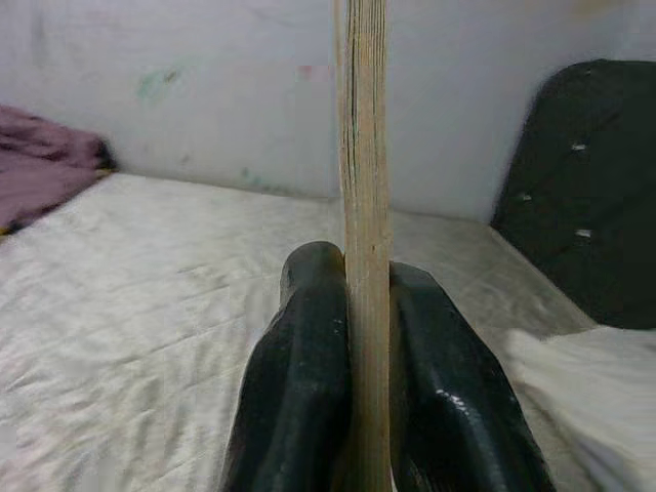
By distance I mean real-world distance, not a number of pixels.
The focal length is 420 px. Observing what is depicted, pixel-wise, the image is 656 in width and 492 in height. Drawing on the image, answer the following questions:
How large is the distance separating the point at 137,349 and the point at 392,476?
2.150ft

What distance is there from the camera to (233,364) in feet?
2.10

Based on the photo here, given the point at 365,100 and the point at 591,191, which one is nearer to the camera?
the point at 365,100

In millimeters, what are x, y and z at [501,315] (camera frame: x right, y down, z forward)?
(376, 156, 916)

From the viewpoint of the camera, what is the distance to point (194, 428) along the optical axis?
0.53 meters

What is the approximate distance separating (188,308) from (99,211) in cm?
45.6

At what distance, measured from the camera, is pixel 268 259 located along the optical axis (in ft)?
3.11

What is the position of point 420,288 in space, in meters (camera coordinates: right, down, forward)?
(0.016, 0.008, 0.073)

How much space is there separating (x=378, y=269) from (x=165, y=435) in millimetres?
542

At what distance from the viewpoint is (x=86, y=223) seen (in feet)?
3.13

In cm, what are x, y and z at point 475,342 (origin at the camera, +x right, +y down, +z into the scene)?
(2.2, 1.5, 6.4)

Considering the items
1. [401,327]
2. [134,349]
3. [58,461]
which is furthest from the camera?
[134,349]

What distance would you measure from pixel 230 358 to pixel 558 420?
49.7 cm

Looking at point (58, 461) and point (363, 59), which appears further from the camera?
point (58, 461)

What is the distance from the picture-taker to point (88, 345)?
627mm

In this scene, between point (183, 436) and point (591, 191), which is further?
point (591, 191)

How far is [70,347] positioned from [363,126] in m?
0.69

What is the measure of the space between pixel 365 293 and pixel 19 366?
68.1 centimetres

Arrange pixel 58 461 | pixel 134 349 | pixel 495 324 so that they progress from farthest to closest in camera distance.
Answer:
pixel 495 324 → pixel 134 349 → pixel 58 461

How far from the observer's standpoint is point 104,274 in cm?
79.5

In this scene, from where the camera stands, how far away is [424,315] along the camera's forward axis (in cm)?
6.7

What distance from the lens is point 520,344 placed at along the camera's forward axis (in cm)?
70.6

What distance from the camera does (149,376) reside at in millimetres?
593
